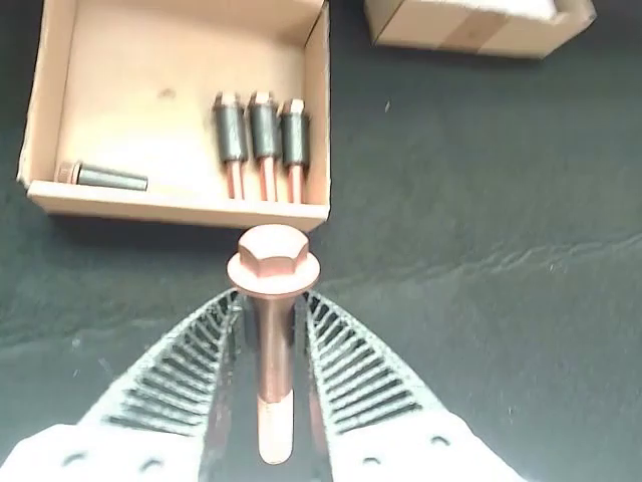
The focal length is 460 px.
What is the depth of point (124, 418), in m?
0.078
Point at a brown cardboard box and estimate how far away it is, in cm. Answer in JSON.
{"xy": [132, 72], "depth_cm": 27.4}
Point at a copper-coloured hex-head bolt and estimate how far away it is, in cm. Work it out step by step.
Location: (264, 123)
Edge pixels: (252, 147), (279, 145)
Span in pixels = √((279 − 252)² + (147 − 145)²) = 27 px
Physical span ≈ 1.7 cm
Depth = focal length × physical span / span in pixels = 460 × 1.7 / 27 = 29.0 cm
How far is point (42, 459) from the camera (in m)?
0.070
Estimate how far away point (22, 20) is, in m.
0.271
